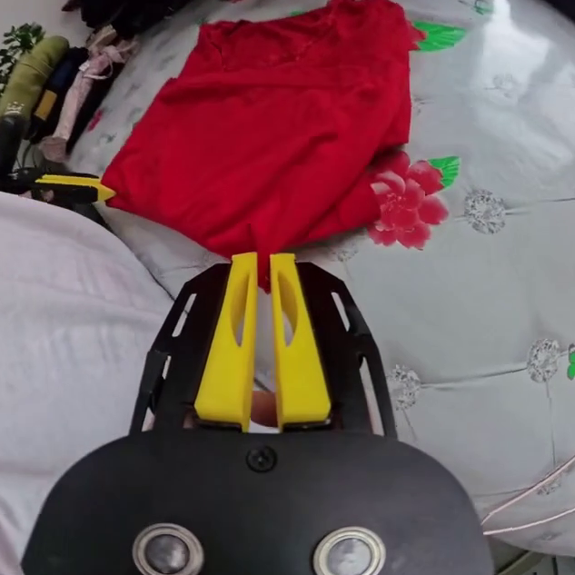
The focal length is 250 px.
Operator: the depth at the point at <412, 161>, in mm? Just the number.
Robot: 168
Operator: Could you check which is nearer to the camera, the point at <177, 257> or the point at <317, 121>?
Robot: point at <317, 121>
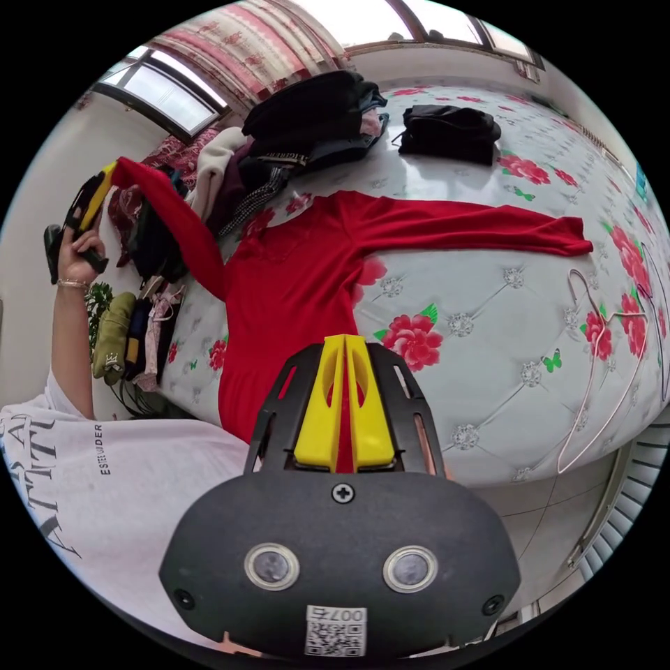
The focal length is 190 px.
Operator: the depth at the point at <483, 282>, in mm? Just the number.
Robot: 211
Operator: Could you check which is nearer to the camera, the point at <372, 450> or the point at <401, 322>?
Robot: point at <372, 450>
